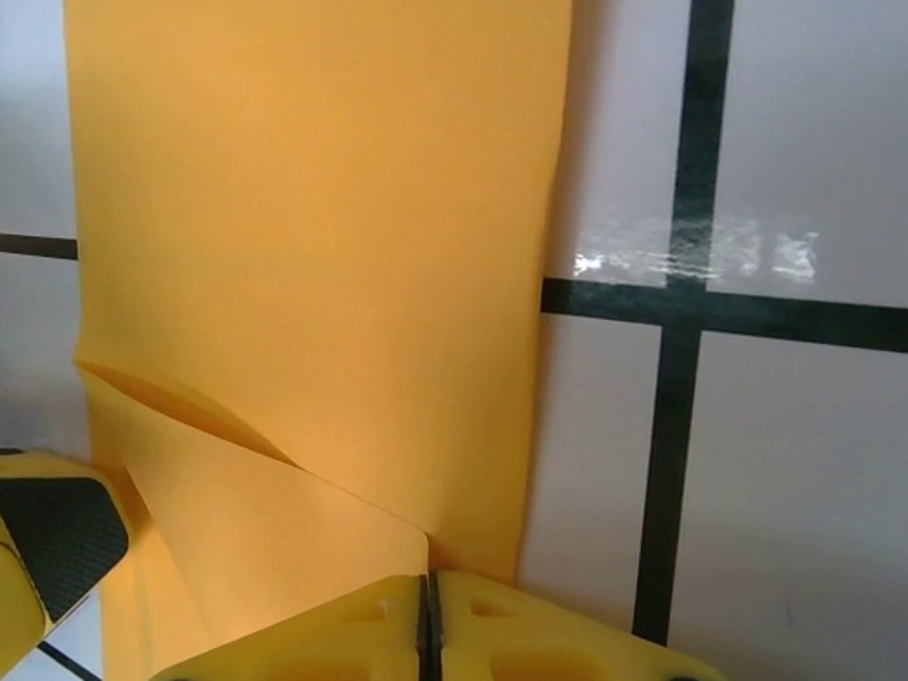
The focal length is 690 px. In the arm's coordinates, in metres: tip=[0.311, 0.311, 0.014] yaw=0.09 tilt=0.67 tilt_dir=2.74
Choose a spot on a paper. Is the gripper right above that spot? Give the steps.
Paper: pixel (313, 193)
Going straight down, the gripper lands at: (439, 603)
Error right in the picture ~ -0.016 m
Error up in the picture ~ 0.057 m
Picture right, in the arm's axes = (cos(yaw), sin(yaw)) = (cos(0.09), sin(0.09)) = (0.996, 0.090)
Picture up, in the arm's axes = (-sin(yaw), cos(yaw)) = (-0.090, 0.996)
Move = error right * picture right + error up * picture up = -0.016 * (0.996, 0.090) + 0.057 * (-0.090, 0.996) = (-0.021, 0.055) m
Target = tip + move = (0.311, 0.311) + (-0.021, 0.055) = (0.290, 0.366) m
Length of the move = sqrt((-0.021)**2 + 0.055**2) = 0.059 m
Lined up (within 0.02 m)? 0.059 >= 0.02, so no
